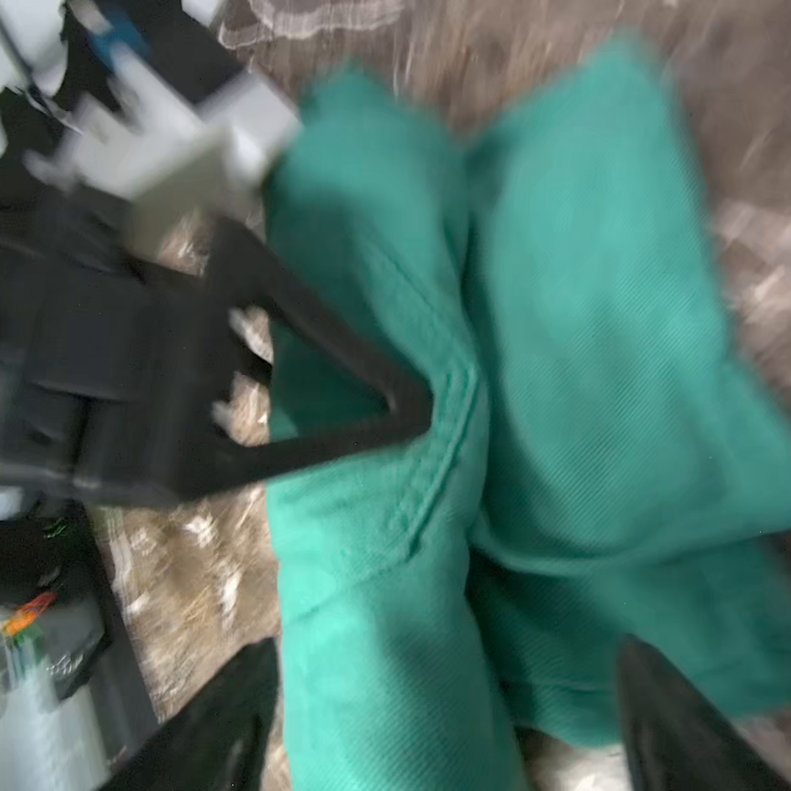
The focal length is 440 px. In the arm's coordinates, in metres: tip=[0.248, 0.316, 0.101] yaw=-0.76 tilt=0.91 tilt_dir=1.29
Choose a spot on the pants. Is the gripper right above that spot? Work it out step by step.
Pants: at (603, 344)
Spot straight below the gripper: (559, 616)
Gap right in the image ≈ 0.029 m
Gap up in the image ≈ 0.087 m
Image right, in the arm's axes = (cos(yaw), sin(yaw)) = (cos(-0.76), sin(-0.76)) = (0.725, -0.689)
Image up, in the arm's axes = (-sin(yaw), cos(yaw)) = (0.689, 0.725)
Move = gap right * image right + gap up * image up = 0.029 * (0.725, -0.689) + 0.087 * (0.689, 0.725) = (0.081, 0.043) m
Target = tip + move = (0.248, 0.316) + (0.081, 0.043) = (0.329, 0.359) m
Distance to move = sqrt(0.081^2 + 0.043^2) = 0.092 m
Lined up (within 0.02 m)? 0.092 >= 0.02, so no
